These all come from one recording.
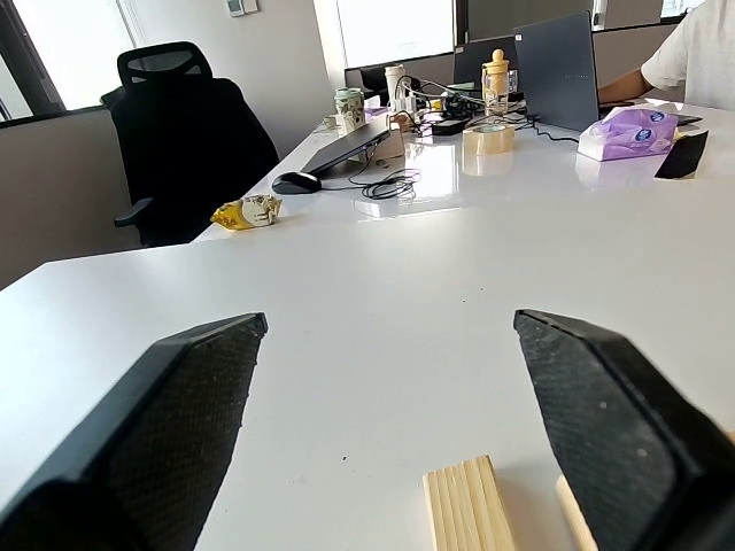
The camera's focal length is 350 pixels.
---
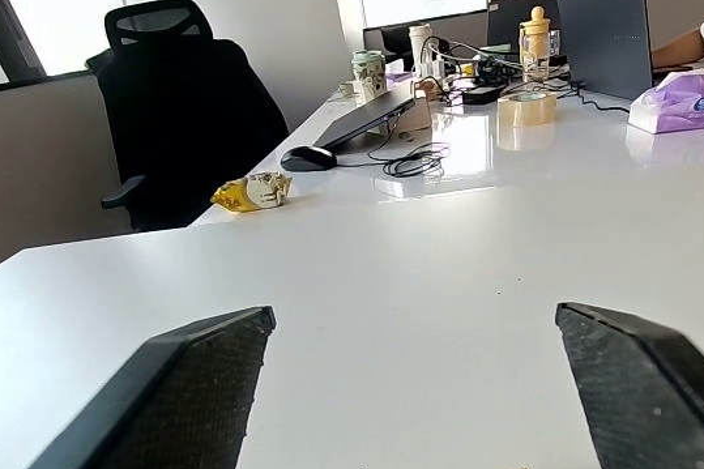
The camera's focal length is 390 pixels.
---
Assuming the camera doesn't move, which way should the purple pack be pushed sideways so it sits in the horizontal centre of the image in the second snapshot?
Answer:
left
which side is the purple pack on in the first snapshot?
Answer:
right
